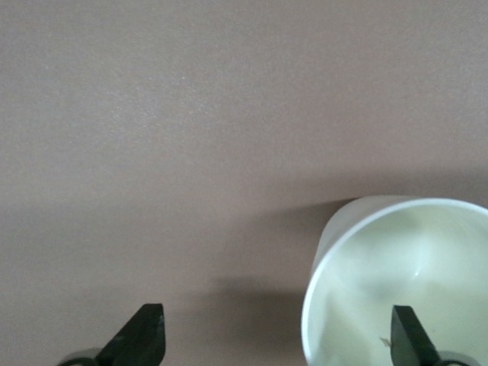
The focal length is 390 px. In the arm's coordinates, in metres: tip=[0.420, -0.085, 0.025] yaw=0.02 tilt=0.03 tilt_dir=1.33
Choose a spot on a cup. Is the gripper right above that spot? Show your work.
Cup: at (438, 277)
Spot straight below the gripper: (281, 298)
Gap right in the image ≈ 0.075 m
Gap up in the image ≈ 0.013 m
Image right, in the arm's axes = (cos(yaw), sin(yaw)) = (cos(0.02), sin(0.02)) = (1.000, 0.020)
Image up, in the arm's axes = (-sin(yaw), cos(yaw)) = (-0.020, 1.000)
Move = gap right × image right + gap up × image up = 0.075 × (1.000, 0.020) + 0.013 × (-0.020, 1.000) = (0.075, 0.014) m
Target = tip + move = (0.420, -0.085) + (0.075, 0.014) = (0.495, -0.071) m
Distance to move = √(0.075² + 0.014²) = 0.076 m
Lined up (within 0.02 m)? 0.076 ≥ 0.02, so no
